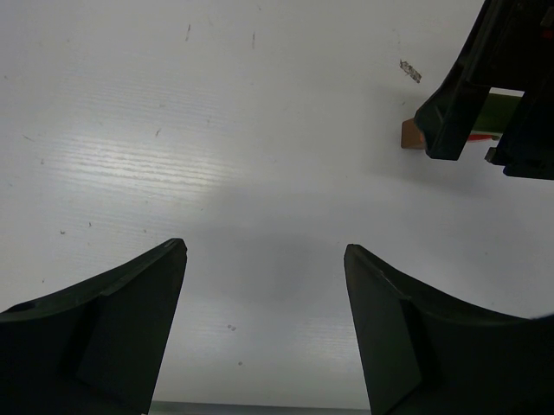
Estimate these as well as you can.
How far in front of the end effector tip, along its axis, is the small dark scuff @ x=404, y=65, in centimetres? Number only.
27.9

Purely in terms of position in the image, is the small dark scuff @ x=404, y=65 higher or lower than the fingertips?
higher

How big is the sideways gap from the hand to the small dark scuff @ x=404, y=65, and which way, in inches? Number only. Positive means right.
+5.7

